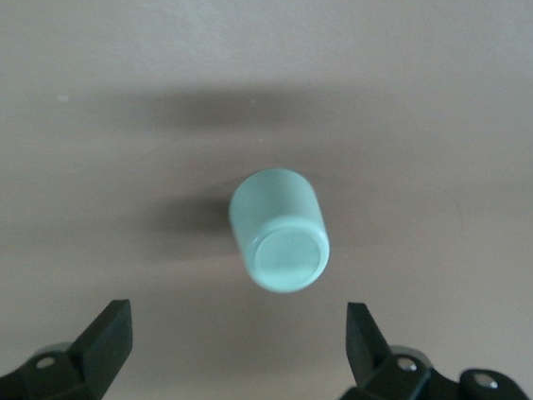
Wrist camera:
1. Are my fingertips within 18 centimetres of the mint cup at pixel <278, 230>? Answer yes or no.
yes
